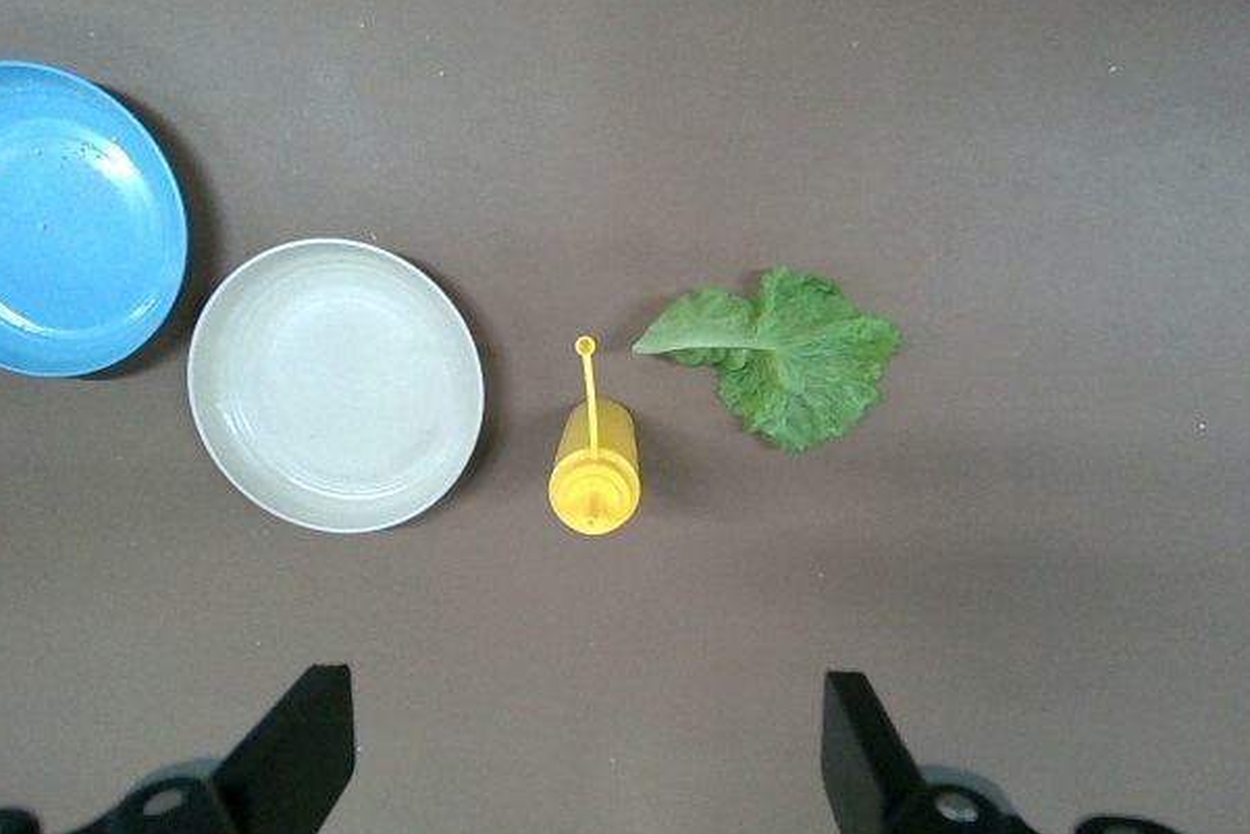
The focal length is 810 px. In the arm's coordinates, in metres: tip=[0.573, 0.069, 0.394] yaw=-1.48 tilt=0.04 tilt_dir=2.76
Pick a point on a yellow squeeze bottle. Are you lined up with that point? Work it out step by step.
Yellow squeeze bottle: at (593, 477)
Where the gripper would land: (638, 394)
Gap right in the image ≈ -0.019 m
Gap up in the image ≈ -0.020 m
Image right, in the arm's axes = (cos(yaw), sin(yaw)) = (cos(-1.48), sin(-1.48)) = (0.091, -0.996)
Image up, in the arm's axes = (-sin(yaw), cos(yaw)) = (0.996, 0.091)
Move = gap right × image right + gap up × image up = -0.019 × (0.091, -0.996) + (-0.020) × (0.996, 0.091) = (-0.022, 0.017) m
Goal = tip + move = (0.573, 0.069) + (-0.022, 0.017) = (0.551, 0.086) m
Length of the move = √((-0.022)² + 0.017²) = 0.028 m
Lined up (within 0.02 m)? 0.028 ≥ 0.02, so no
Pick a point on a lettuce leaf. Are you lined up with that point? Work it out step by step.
Lettuce leaf: at (797, 356)
Where the gripper would land: (638, 394)
Gap right in the image ≈ 0.106 m
Gap up in the image ≈ 0.027 m
Image right, in the arm's axes = (cos(yaw), sin(yaw)) = (cos(-1.48), sin(-1.48)) = (0.091, -0.996)
Image up, in the arm's axes = (-sin(yaw), cos(yaw)) = (0.996, 0.091)
Move = gap right × image right + gap up × image up = 0.106 × (0.091, -0.996) + 0.027 × (0.996, 0.091) = (0.037, -0.103) m
Goal = tip + move = (0.573, 0.069) + (0.037, -0.103) = (0.610, -0.034) m
Length of the move = √(0.037² + (-0.103)²) = 0.109 m
Lined up (within 0.02 m)? 0.109 ≥ 0.02, so no
